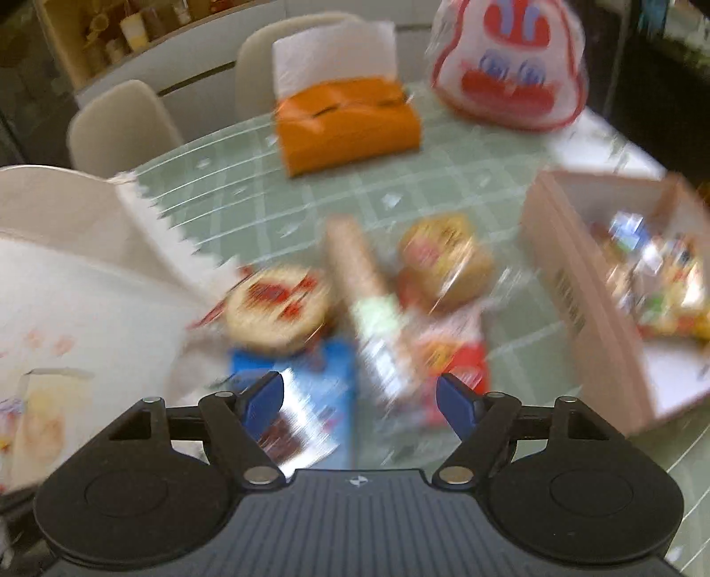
Please estimate how far the long biscuit stick at (x=356, y=262) lies from the round red-printed cracker at (x=278, y=306).
Answer:
about 6.3 cm
Please compute the straight-line distance between the orange tissue box at (x=346, y=129) and the red-and-white rabbit-face bag at (x=510, y=66).
Answer:
about 21.7 cm
Next, the distance between the surface at (x=203, y=326) and the cardboard box at (x=572, y=283).
Answer:
about 26.5 cm
Which of these two is further from the camera: the chocolate square at (x=287, y=431), the round red-printed cracker at (x=278, y=306)?
Answer:
the round red-printed cracker
What's the range from the camera to the long biscuit stick at (x=356, y=262)?
Answer:
about 21.5 cm
Is it the case that the orange tissue box at (x=346, y=129) lies farther from the camera than the red packet at (x=457, y=355)? (yes/no)
Answer:
yes
